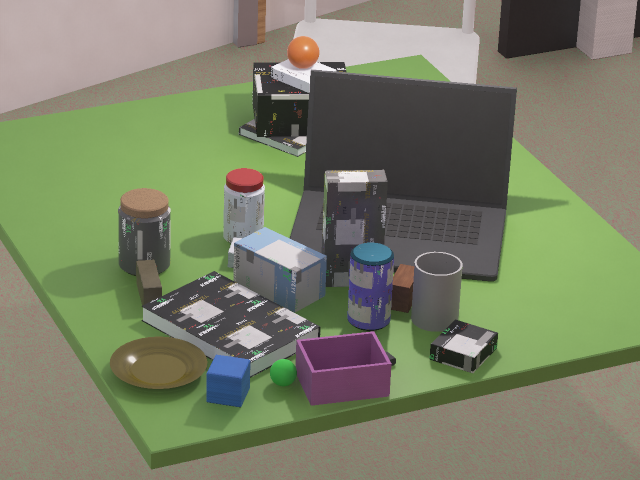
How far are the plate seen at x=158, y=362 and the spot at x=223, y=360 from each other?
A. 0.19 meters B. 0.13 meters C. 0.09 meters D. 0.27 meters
B. 0.13 meters

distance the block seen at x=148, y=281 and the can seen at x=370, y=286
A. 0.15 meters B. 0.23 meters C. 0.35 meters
C. 0.35 meters

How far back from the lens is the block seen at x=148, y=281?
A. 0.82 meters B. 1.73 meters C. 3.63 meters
C. 3.63 meters

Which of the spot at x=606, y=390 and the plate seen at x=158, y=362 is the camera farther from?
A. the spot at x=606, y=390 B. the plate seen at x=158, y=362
A. the spot at x=606, y=390

